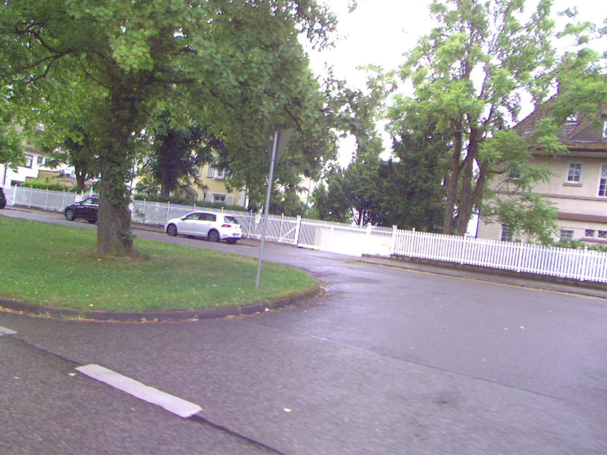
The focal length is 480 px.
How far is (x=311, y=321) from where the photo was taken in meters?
7.65

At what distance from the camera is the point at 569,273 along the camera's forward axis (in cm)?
2124

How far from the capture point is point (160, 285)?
340 inches

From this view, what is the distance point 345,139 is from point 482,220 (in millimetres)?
22924

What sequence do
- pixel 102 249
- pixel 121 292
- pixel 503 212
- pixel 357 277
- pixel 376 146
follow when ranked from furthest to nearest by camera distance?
1. pixel 503 212
2. pixel 357 277
3. pixel 102 249
4. pixel 376 146
5. pixel 121 292

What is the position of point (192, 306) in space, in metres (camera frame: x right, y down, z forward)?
(-1.77, 1.21, 7.43)

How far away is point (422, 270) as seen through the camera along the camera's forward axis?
2059 cm

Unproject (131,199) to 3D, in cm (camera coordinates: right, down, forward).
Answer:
(-413, -65, 1115)

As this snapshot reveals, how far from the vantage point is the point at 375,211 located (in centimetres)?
3628

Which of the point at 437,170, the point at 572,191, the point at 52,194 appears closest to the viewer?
the point at 572,191

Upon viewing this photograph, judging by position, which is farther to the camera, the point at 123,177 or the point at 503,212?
the point at 503,212

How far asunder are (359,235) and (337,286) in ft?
65.4

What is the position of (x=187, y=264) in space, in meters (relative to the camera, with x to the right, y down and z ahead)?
(-2.79, 0.85, 11.30)

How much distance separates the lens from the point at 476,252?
22.8 metres

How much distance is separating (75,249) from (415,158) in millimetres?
22820

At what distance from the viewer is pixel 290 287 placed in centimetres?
1008

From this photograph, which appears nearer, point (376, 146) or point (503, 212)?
point (376, 146)

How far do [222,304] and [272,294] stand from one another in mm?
1365

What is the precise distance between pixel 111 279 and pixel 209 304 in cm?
241

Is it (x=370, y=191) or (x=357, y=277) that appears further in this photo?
(x=370, y=191)

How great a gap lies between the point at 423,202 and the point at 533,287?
11.6 metres

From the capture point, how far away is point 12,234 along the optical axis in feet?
43.9

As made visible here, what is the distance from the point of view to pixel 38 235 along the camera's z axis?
542 inches
